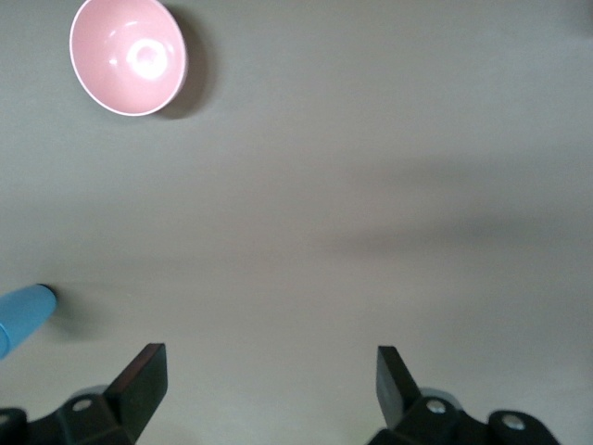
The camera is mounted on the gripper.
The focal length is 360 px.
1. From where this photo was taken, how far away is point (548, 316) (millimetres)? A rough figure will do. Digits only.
525
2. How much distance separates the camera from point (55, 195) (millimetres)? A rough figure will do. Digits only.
521
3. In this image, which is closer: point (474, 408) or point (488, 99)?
point (488, 99)
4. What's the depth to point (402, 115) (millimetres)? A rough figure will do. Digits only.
458
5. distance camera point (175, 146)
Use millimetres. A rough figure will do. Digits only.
490
